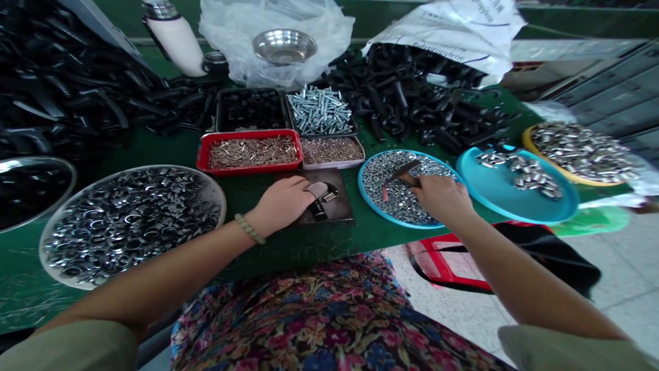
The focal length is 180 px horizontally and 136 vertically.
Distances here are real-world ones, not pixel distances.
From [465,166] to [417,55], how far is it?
1.794 ft

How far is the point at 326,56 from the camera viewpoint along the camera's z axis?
1.754 ft

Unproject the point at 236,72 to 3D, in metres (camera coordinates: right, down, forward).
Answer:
(-0.270, -0.430, 0.480)

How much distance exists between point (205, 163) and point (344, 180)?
298 mm

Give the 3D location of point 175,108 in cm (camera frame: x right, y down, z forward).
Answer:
(-38.1, -25.1, 40.9)

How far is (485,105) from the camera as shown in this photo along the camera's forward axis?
0.69 m

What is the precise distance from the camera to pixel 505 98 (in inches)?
27.78

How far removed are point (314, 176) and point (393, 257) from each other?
105.0cm

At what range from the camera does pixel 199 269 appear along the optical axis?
8.82 inches

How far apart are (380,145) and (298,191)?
0.33 m

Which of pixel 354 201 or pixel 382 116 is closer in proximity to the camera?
pixel 354 201

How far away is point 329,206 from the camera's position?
37.7cm

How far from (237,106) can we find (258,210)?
38.5cm

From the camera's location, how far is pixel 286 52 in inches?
21.87

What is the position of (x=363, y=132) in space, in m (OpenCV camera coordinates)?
(0.094, -0.199, 0.517)

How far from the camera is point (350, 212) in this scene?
393 millimetres

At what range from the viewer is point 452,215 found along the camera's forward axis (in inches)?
12.95

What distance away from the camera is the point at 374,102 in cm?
50.1

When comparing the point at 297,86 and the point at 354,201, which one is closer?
the point at 354,201

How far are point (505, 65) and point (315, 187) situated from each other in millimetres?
822
